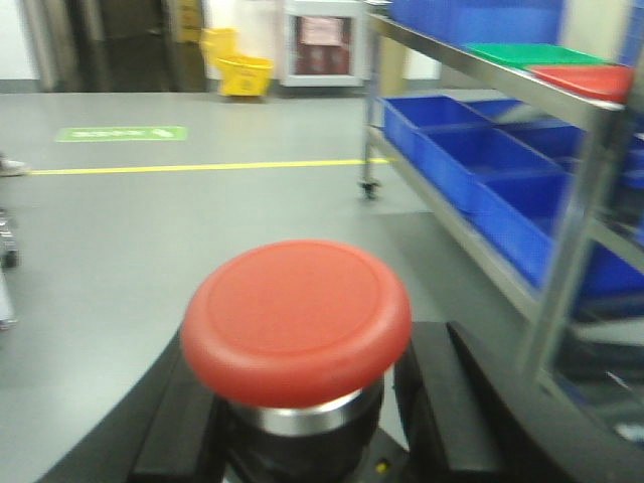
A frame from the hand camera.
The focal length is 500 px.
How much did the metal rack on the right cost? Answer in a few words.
Can't tell from the photo.
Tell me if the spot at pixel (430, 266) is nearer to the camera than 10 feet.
yep
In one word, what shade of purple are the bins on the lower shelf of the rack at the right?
Blue
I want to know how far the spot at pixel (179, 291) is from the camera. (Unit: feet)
6.1 feet
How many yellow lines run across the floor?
There is one yellow line across the floor.
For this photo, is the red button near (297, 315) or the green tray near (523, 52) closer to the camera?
the red button
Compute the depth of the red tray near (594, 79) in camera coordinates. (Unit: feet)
3.7 feet
